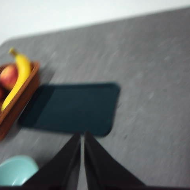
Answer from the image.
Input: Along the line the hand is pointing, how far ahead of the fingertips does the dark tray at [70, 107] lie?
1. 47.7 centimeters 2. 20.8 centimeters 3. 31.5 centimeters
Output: 3. 31.5 centimeters
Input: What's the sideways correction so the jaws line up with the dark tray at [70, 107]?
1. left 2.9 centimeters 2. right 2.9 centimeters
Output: 1. left 2.9 centimeters
